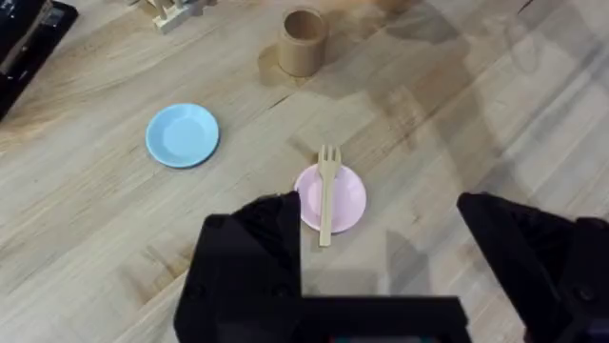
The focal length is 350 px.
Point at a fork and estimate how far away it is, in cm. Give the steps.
Position in the image: (328, 157)
Edge pixels: (329, 146), (329, 245)
Apparent size = 245 - 146 = 99 px
Actual size ~ 11.1 cm
Depth = focal length * actual size / apparent size = 350 * 11.1 / 99 = 39.2 cm
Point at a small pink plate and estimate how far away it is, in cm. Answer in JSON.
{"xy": [349, 191], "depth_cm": 38.1}
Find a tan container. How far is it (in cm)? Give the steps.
Position in the image: (303, 33)
Edge pixels: (279, 38), (325, 45)
Apparent size = sqrt((325 - 279)**2 + (45 - 38)**2) = 47 px
Actual size ~ 5.3 cm
Depth = focal length * actual size / apparent size = 350 * 5.3 / 47 = 39.5 cm
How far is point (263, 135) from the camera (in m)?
0.41
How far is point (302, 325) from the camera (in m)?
0.09
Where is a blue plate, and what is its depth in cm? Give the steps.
Position in the image: (183, 131)
Edge pixels: (146, 135), (218, 135)
Apparent size = 218 - 146 = 72 px
Actual size ~ 7.8 cm
Depth = focal length * actual size / apparent size = 350 * 7.8 / 72 = 37.9 cm
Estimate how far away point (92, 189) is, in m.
0.37
